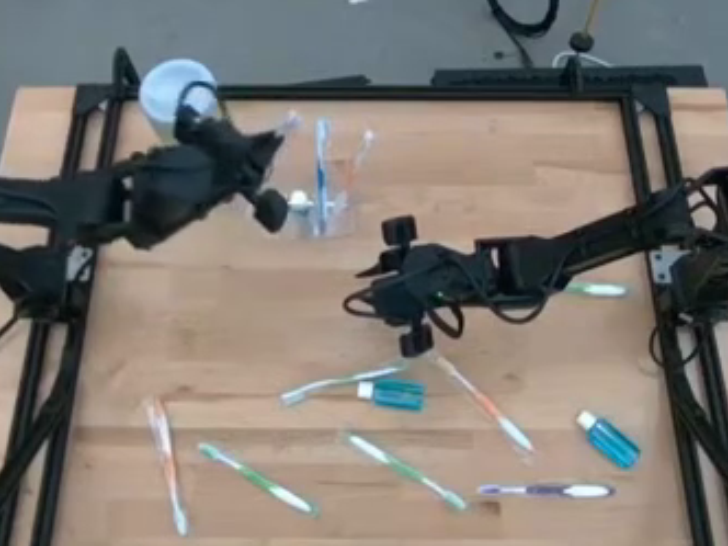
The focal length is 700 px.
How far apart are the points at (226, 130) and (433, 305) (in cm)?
32.7
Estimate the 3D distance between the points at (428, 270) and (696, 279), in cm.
36.3
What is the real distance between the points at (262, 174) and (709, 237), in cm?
47.8
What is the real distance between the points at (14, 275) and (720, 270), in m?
0.856
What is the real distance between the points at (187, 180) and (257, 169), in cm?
13.4
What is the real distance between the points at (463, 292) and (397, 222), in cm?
13.8
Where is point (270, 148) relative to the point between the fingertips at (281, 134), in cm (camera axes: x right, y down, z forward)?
-1.0, 1.8, -2.6
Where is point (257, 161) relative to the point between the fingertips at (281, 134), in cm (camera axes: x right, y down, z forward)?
-2.1, 3.6, -6.3
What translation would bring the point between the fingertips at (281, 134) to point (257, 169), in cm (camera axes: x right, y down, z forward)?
-2.2, 4.6, -6.0
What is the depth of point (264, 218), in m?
0.800
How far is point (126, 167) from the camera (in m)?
0.746
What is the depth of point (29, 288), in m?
0.888
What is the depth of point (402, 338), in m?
0.882
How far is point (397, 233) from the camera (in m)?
0.879
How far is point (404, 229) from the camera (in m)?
0.888
